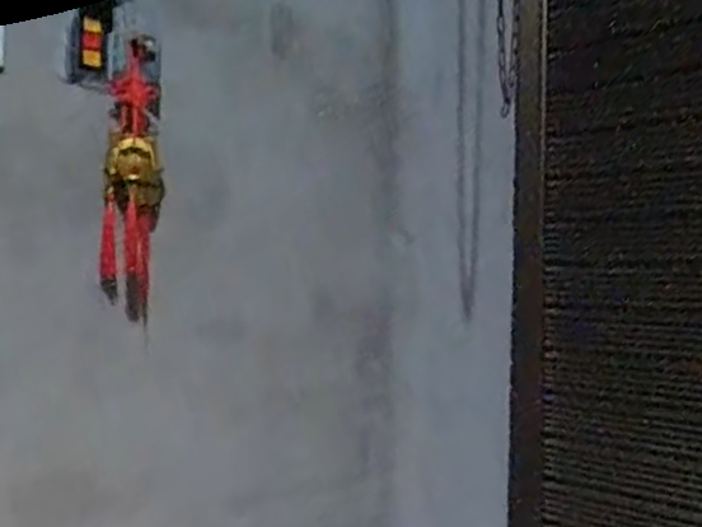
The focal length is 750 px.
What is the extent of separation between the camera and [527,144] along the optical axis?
4.869 feet

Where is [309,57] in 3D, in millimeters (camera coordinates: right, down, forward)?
(-63, -313, 1140)

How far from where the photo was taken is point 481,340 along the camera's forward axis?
155.5 cm

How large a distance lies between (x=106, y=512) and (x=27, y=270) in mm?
325

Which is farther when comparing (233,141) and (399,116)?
(399,116)

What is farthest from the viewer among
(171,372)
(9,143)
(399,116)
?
(399,116)

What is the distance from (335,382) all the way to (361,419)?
93mm

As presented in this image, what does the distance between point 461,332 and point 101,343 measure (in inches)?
31.38

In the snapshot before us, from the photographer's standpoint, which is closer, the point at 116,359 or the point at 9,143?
the point at 9,143

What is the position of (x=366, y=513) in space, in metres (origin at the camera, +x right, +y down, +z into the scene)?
(0.027, 0.431, 1.291)

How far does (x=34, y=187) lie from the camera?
34.30 inches

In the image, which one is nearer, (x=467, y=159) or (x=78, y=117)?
(x=78, y=117)

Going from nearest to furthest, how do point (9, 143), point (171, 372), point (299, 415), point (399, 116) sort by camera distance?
point (9, 143), point (171, 372), point (299, 415), point (399, 116)

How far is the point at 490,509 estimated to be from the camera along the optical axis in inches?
59.58

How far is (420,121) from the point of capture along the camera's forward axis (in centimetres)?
145.9

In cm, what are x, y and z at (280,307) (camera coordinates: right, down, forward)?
(-11.2, 6.9, 118.6)

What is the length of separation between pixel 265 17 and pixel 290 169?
9.01 inches

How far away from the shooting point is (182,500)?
1041 millimetres

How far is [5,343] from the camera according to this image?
0.85 metres

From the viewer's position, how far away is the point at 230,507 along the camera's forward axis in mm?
1110

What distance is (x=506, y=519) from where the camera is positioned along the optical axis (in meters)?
1.52

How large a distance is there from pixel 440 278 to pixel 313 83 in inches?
20.81

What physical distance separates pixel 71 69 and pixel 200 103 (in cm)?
23.1
